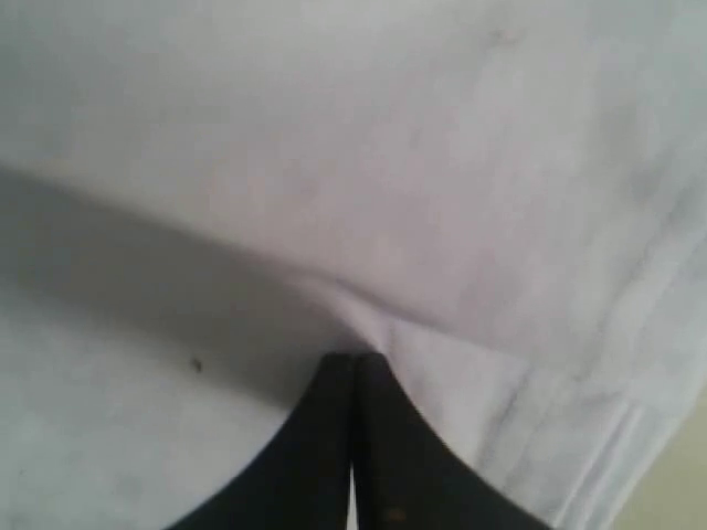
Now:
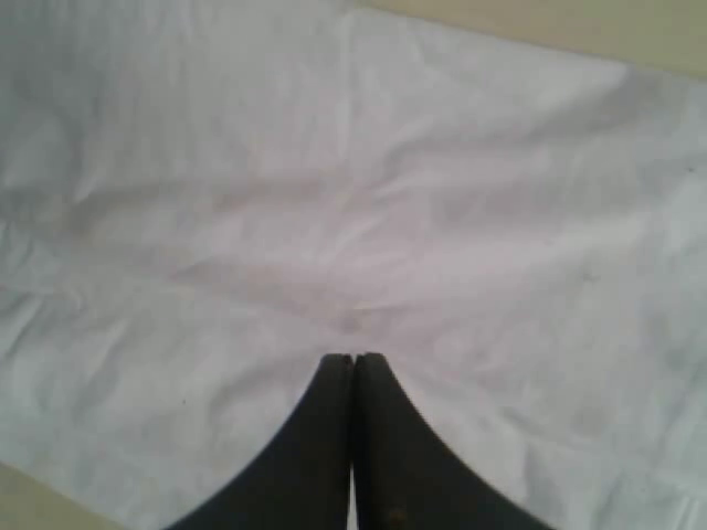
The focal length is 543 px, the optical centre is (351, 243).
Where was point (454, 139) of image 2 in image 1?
out of view
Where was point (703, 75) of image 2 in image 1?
out of view
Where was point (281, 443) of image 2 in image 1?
on the gripper
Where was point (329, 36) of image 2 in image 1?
out of view
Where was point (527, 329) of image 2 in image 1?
[379, 155]
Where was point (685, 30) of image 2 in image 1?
out of view
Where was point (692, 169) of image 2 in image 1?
out of view
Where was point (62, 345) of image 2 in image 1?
out of view
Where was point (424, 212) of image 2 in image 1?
out of view
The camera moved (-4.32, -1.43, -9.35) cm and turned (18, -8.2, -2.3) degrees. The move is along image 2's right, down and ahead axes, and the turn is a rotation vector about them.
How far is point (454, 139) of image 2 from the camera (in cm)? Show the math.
In image 1: out of view, so can't triangulate
Depth ≈ 21.1 cm
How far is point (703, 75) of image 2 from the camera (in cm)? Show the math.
In image 1: out of view, so can't triangulate
Depth ≈ 19.2 cm
